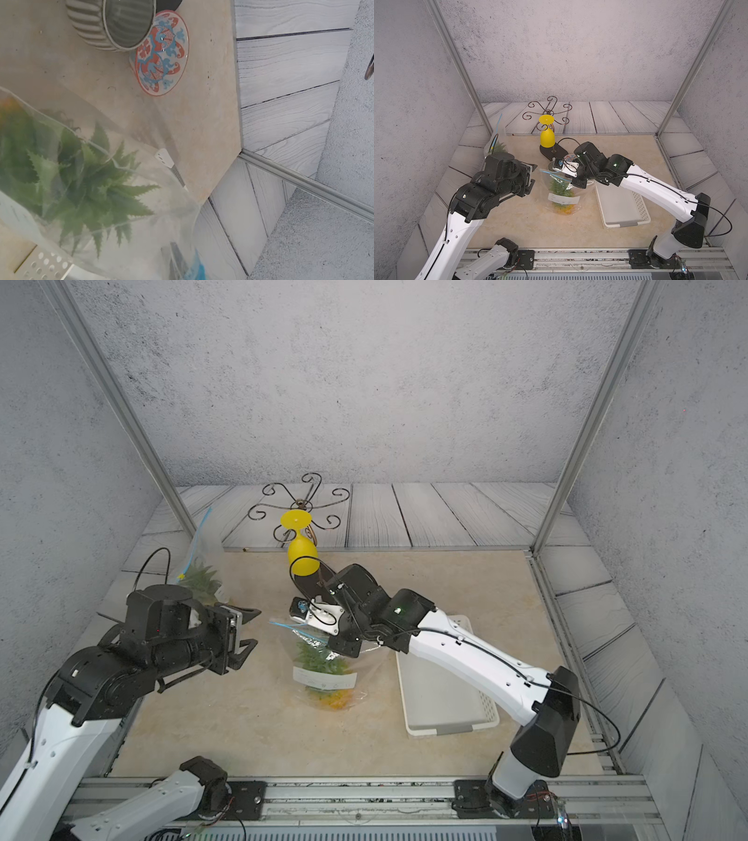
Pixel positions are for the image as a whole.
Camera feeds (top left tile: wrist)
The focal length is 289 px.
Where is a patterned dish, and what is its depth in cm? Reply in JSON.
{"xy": [160, 52], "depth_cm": 45.9}
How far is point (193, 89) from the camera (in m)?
0.641
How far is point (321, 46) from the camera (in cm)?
62.1
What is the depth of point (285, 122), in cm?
83.5
